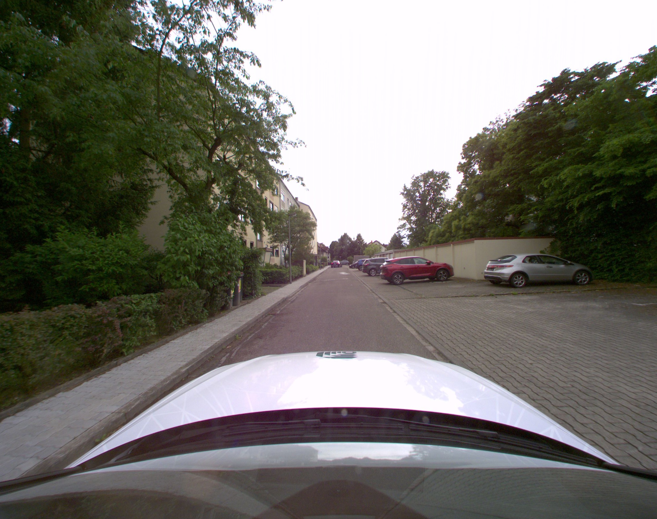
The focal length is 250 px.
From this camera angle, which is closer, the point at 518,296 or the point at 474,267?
the point at 518,296

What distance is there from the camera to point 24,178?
20.3ft

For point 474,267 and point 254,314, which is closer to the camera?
point 254,314

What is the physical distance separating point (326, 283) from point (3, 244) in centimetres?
1290

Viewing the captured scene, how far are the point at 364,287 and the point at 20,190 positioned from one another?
12428 mm

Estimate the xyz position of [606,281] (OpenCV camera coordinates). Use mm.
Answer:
(12175, 1055, 10958)

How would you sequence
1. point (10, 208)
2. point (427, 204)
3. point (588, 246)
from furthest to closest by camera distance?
1. point (427, 204)
2. point (588, 246)
3. point (10, 208)

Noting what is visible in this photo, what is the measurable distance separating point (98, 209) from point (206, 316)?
5898mm

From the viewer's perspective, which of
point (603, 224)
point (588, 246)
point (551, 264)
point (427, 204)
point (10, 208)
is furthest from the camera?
point (427, 204)

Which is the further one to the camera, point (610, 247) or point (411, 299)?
point (610, 247)

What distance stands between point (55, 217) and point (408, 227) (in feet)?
198

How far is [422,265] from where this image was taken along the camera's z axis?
1460 centimetres

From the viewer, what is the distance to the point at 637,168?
28.2ft

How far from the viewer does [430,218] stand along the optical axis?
4705 cm

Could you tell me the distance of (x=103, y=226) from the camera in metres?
8.58

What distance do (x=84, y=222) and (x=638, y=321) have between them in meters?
14.2

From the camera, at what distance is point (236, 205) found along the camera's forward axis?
10069 millimetres

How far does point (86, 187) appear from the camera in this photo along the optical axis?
7733 mm

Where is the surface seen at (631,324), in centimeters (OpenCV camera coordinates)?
(618, 136, 510)

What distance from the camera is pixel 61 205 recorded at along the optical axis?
7185 mm

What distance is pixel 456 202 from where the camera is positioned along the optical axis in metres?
28.2

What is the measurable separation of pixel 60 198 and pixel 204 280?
551 cm

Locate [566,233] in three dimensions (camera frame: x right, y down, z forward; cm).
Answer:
(1243, -130, 1309)
